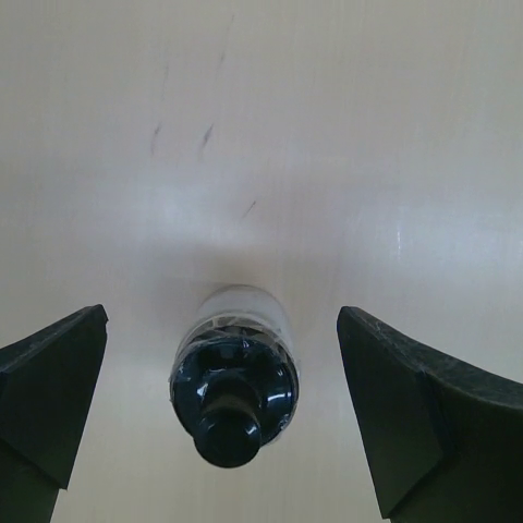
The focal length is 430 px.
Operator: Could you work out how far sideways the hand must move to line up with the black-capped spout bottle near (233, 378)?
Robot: 4 millimetres right.
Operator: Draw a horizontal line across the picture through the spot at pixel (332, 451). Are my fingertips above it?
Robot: Yes.
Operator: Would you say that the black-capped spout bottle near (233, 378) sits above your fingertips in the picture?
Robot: No.
